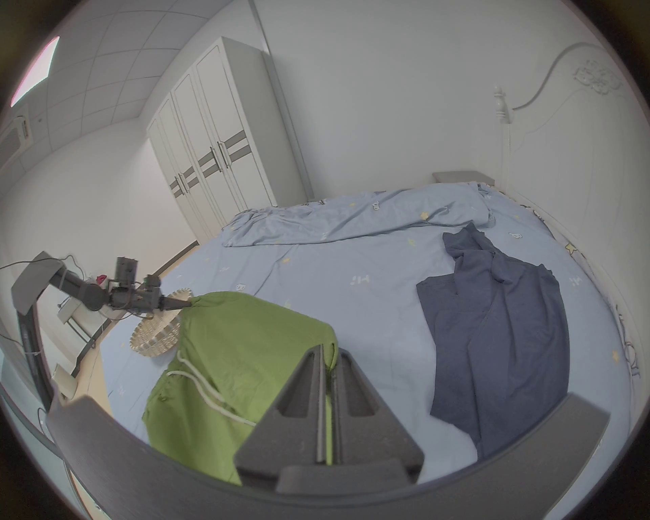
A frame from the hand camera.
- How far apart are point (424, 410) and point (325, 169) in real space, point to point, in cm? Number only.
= 172.8
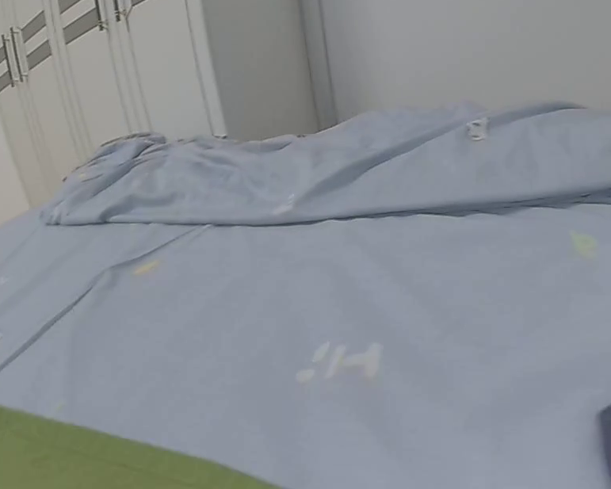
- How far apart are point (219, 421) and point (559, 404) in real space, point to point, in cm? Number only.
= 17.4
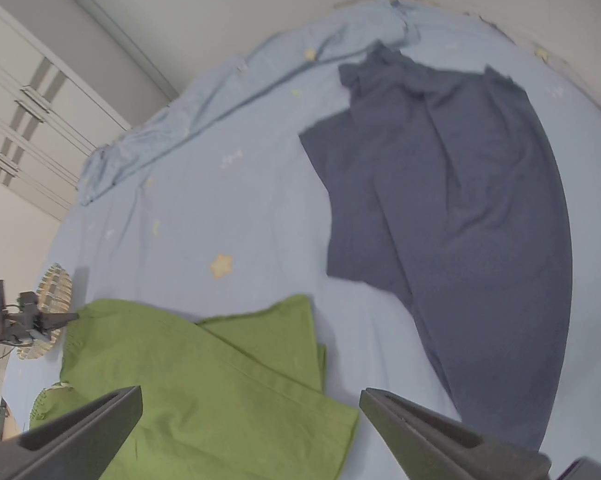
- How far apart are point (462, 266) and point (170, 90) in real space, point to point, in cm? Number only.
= 189.7
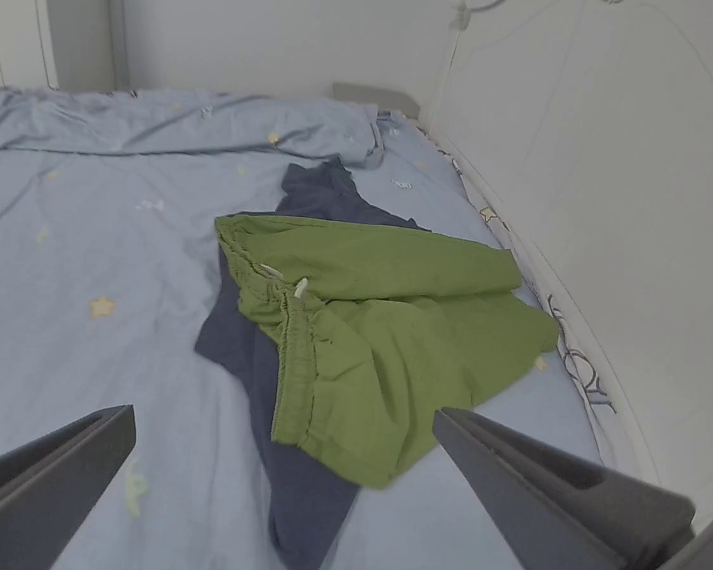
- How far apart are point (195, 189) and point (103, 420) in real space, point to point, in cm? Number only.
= 59.8
